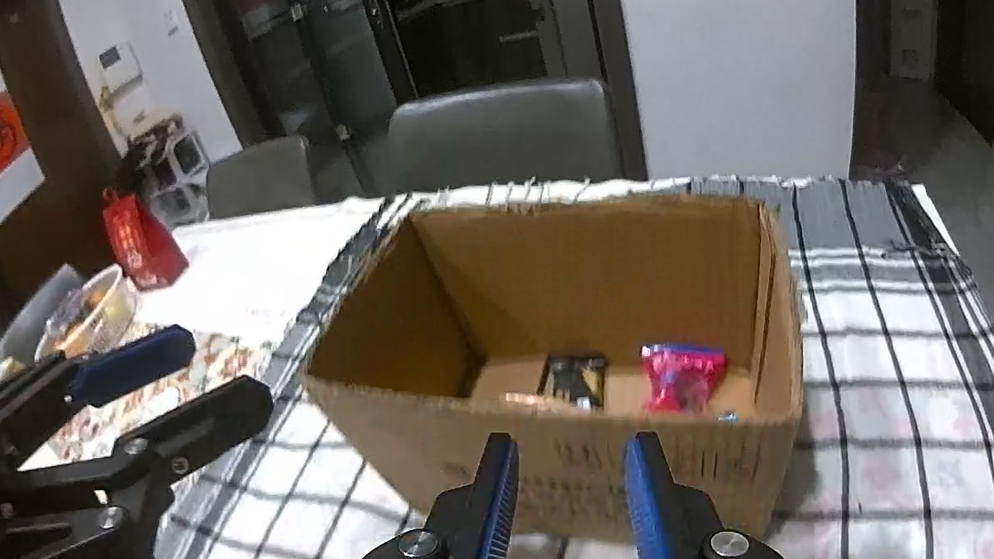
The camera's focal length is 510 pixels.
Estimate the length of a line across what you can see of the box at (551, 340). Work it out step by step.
Physical span ≈ 19.3 cm
Edges: (544, 205), (562, 534)
Span in the image = √((562 - 544)² + (534 - 205)²) = 329 px
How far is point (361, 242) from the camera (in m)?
0.631
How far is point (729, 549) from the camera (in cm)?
7.7
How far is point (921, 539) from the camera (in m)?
0.234
